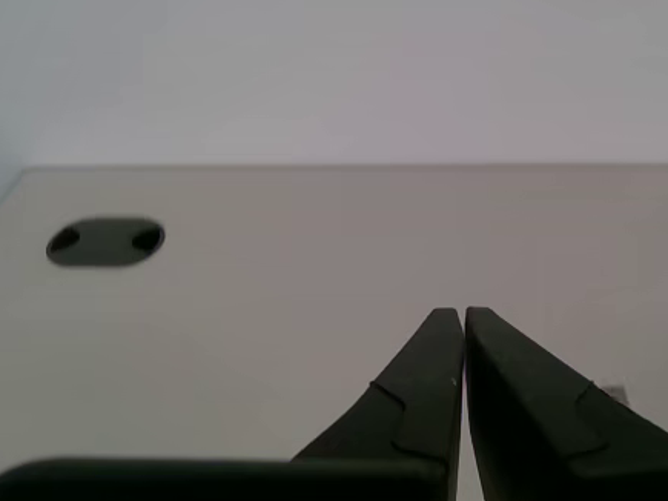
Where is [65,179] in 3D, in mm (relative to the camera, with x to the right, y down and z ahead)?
(-252, -68, 596)

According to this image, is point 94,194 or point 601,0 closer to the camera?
point 601,0

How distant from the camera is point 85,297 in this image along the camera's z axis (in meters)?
0.485

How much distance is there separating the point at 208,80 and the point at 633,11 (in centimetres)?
35.6

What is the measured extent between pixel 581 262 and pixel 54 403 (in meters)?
0.395

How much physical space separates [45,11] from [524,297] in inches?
17.25

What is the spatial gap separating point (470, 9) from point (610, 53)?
12.4 cm

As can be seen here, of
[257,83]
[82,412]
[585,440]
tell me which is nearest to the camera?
[585,440]

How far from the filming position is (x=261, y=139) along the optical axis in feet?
1.853

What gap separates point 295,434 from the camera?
0.386m

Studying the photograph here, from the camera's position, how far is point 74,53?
52.1cm

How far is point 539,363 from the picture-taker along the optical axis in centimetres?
7.8

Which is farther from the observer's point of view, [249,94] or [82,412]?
[249,94]

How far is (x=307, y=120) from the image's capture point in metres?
0.547

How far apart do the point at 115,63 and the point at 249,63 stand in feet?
0.370

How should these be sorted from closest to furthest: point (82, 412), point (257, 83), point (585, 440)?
point (585, 440) < point (82, 412) < point (257, 83)

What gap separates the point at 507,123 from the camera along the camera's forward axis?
529mm

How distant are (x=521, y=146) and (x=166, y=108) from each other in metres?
0.323

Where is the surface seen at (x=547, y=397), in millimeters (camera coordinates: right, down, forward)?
(25, 17, 68)

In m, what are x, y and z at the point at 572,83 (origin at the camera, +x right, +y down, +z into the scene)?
(0.204, -0.143, 0.495)

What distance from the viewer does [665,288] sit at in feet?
1.444

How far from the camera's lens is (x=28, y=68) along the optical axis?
53.5cm
